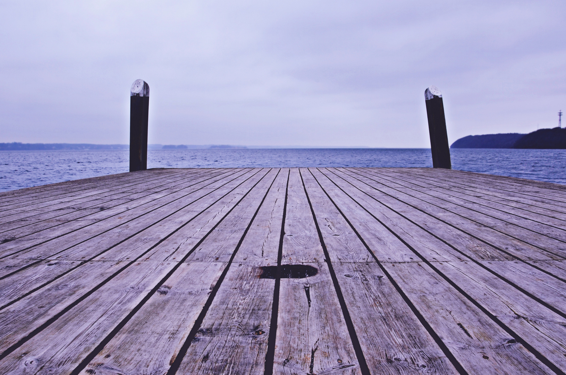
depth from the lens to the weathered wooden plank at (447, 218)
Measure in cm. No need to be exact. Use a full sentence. Seen from the camera, the weathered wooden plank at (447, 218) lies at a depth of 235 centimetres.
